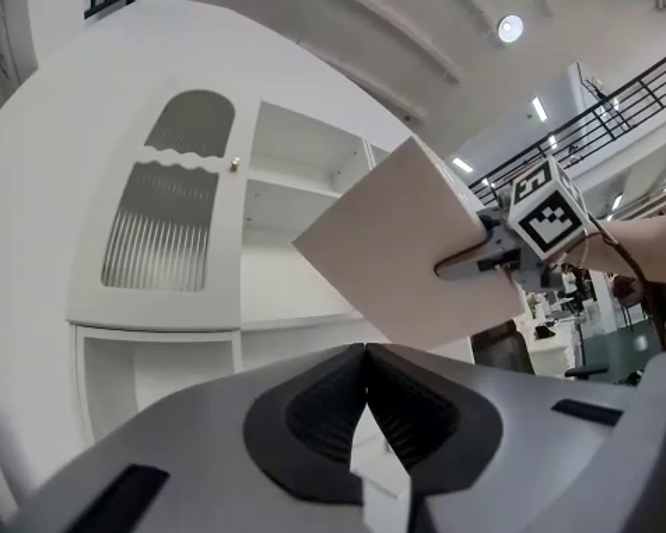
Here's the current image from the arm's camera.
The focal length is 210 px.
- Depth ordering question: the box near (x=391, y=259) in front of the spot at pixel (x=235, y=363) relative to the camera? Answer yes or no.
- yes
- Along the viewing direction, how far away is the spot at pixel (x=462, y=365)? Roughly is fine.
- About 3 in.
- What's the distance from my viewpoint to the spot at pixel (x=475, y=147)? Roughly is fine.
- 159 in.
